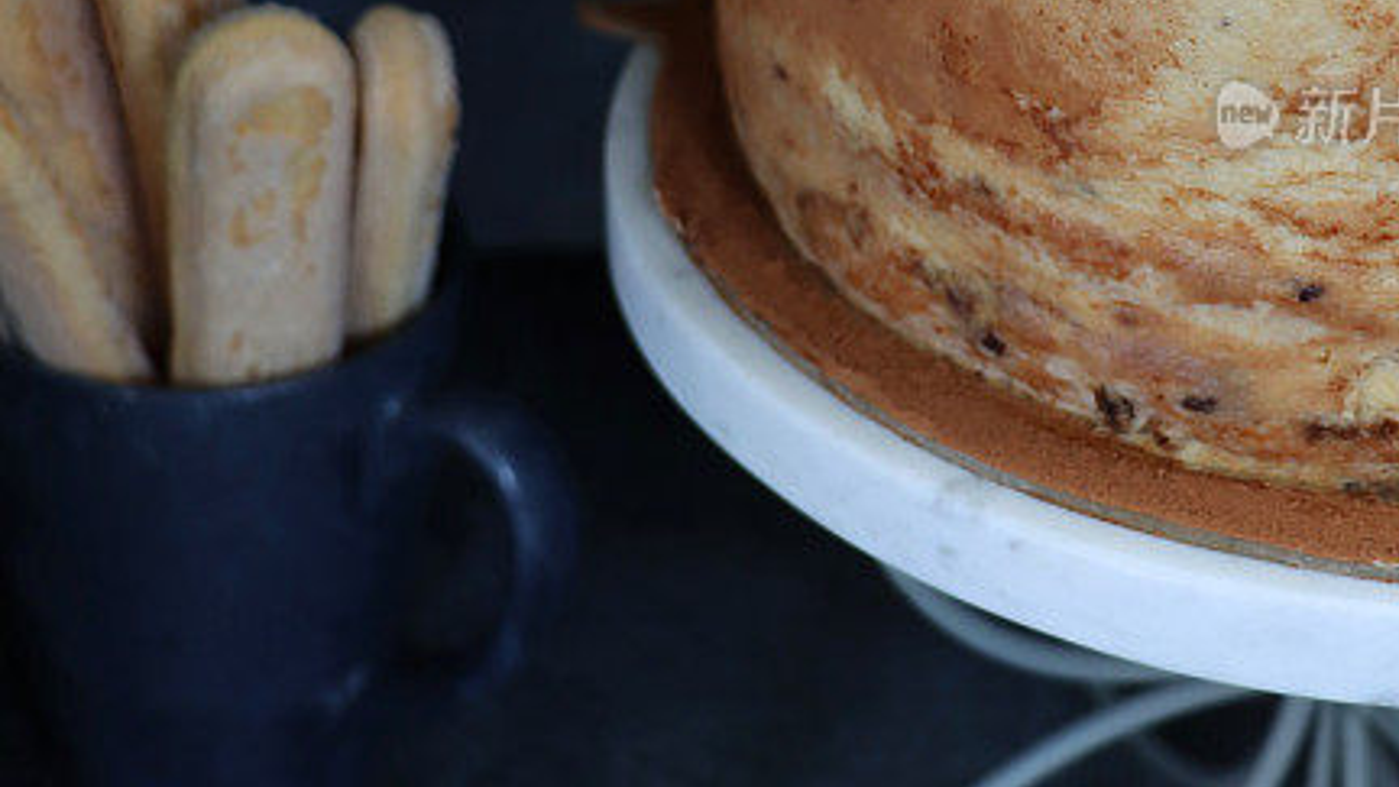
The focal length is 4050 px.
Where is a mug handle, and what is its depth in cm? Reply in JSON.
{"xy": [526, 519], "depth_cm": 79.8}
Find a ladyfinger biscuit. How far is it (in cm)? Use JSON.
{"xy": [160, 21], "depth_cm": 76.1}
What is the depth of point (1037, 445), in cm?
67.9
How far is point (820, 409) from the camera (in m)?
0.69
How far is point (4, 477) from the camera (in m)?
0.80
